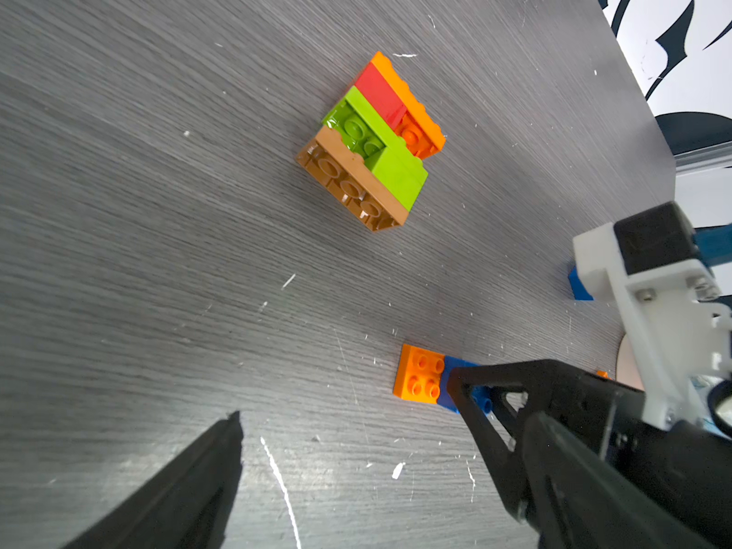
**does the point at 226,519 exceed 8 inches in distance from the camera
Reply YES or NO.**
NO

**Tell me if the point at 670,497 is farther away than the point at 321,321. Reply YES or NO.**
NO

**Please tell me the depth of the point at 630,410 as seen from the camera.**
about 4.5 inches

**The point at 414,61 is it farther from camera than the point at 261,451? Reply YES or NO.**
YES

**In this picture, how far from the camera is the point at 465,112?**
about 10.0 inches

